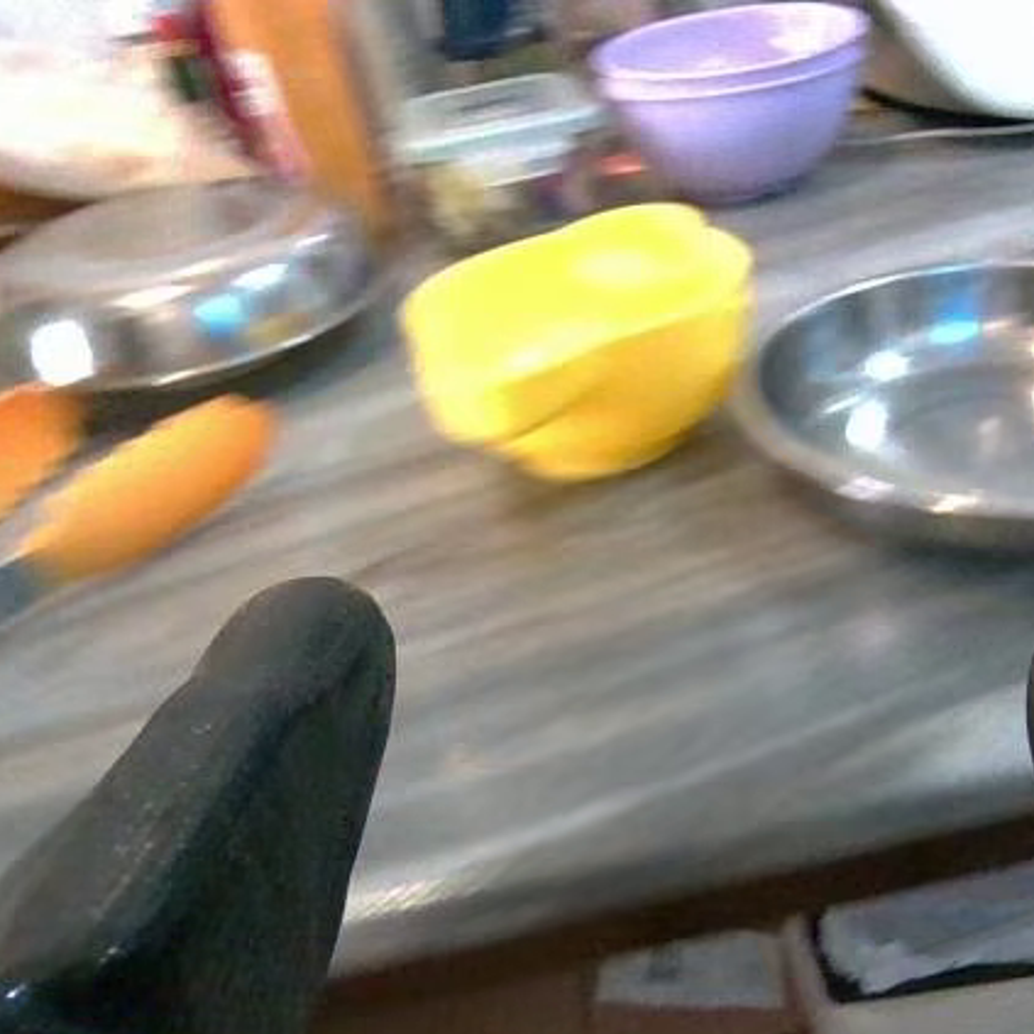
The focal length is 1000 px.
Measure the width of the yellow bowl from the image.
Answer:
~4.1 in
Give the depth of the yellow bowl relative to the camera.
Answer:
~10.8 in
